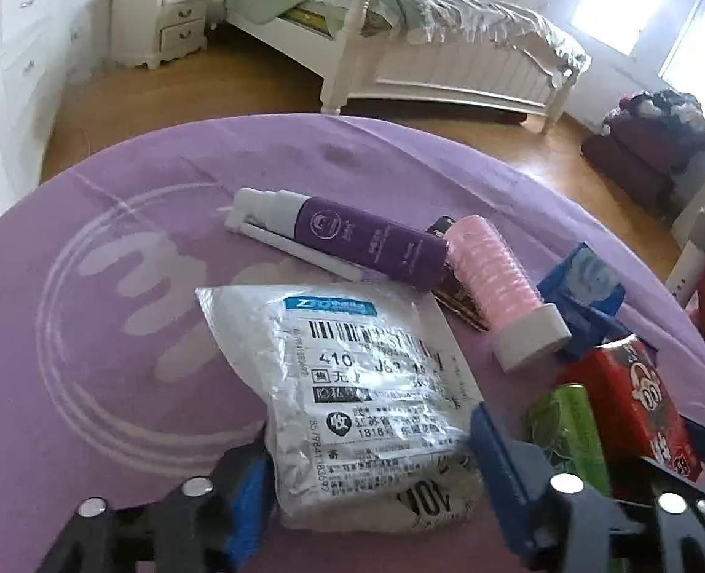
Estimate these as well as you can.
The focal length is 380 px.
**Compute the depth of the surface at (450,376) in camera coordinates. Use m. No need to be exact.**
0.13

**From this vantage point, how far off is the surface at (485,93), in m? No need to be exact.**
1.82

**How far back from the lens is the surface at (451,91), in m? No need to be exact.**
1.71

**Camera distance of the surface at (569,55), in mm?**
1815

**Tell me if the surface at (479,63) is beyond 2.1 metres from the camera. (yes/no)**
No.

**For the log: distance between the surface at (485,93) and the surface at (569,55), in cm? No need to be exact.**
78

